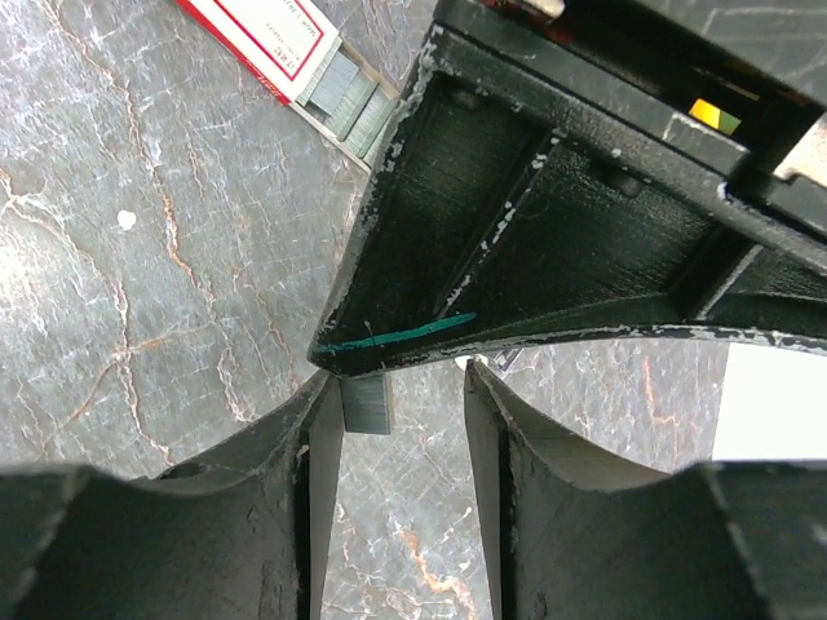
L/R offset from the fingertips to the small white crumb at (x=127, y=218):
11.2 cm to the left
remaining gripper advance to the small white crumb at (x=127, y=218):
7.8 cm
